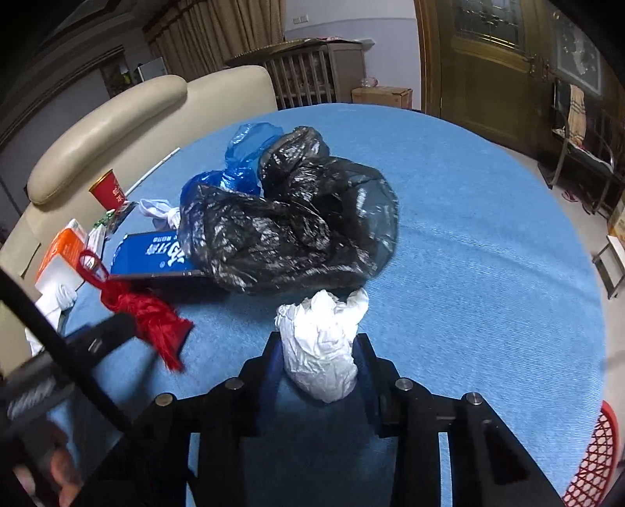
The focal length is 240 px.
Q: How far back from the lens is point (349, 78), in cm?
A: 148.4
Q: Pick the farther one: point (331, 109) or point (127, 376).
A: point (331, 109)
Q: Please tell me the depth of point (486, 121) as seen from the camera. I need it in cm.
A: 146.3
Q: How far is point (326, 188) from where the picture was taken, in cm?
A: 12.5
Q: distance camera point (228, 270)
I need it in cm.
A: 11.4
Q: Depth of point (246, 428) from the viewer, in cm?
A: 6.3
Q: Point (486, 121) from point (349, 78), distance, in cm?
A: 132.3
